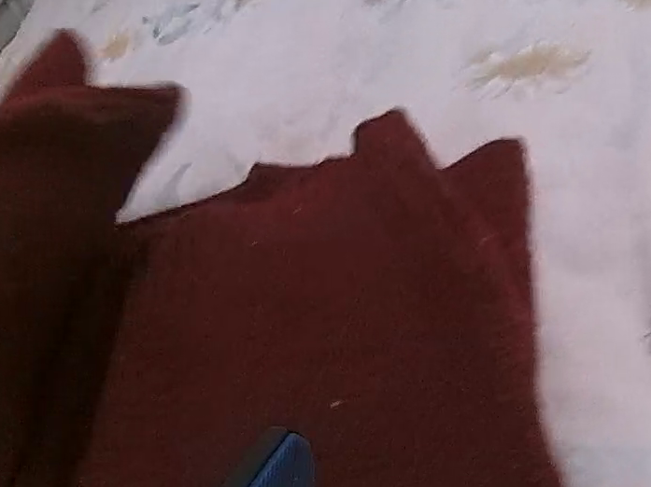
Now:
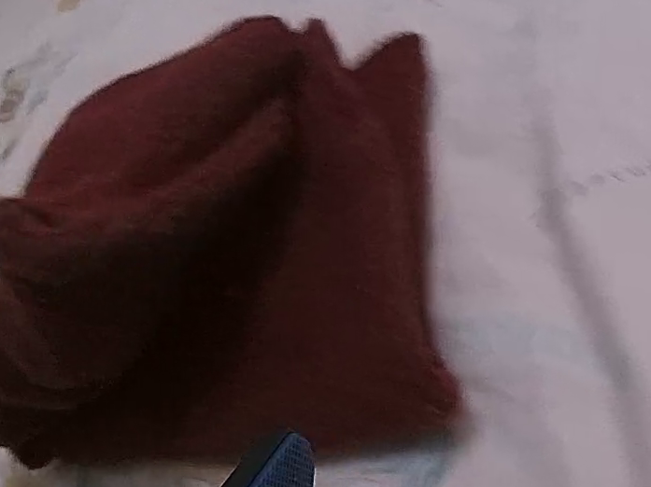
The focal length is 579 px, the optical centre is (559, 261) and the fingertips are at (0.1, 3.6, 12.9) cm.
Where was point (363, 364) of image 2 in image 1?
out of view
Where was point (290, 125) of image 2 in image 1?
[385, 226]
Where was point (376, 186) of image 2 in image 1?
[489, 301]
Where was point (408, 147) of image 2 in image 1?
[518, 262]
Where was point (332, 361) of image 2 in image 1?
[445, 484]
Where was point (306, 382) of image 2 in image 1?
out of view
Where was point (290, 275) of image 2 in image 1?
[395, 392]
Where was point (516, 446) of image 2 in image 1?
out of view
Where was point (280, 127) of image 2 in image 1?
[376, 228]
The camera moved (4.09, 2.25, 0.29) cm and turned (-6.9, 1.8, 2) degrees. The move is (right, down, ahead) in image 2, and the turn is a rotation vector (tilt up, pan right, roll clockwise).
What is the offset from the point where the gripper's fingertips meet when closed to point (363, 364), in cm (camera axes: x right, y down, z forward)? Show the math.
Same point in image 1: out of view, so can't triangulate
Depth ≈ 21.4 cm
Right of the camera ≈ -7.6 cm
Down from the camera ≈ 4.0 cm
From the fingertips = (right, down, depth) - fingertips = (-7.6, 4.0, 21.4) - (0.1, 3.6, 12.9) = (-7.7, 0.4, 8.5) cm
If I closed now, would that point be between the fingertips? no
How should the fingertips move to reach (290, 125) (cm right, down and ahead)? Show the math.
Same point in image 1: (385, 226)
Lens distortion: too large to triangulate
Depth ≈ 24.1 cm
Right of the camera ≈ -12.4 cm
Down from the camera ≈ -6.3 cm
From the fingertips = (right, down, depth) - fingertips = (-12.4, -6.3, 24.1) - (0.1, 3.6, 12.9) = (-12.5, -9.9, 11.2) cm
If I closed now, would that point be between the fingertips? no
